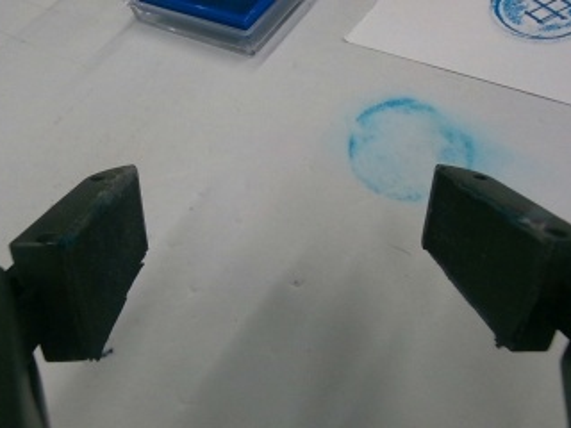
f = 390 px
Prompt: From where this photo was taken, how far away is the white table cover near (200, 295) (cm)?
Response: 13.4 cm

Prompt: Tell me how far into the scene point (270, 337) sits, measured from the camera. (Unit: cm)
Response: 12.4 cm

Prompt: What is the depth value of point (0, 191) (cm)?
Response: 17.2 cm

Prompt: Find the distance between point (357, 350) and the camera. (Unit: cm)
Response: 11.9 cm

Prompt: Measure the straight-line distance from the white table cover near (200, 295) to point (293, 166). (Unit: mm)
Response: 61 mm

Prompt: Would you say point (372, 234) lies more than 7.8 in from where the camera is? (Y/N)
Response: N

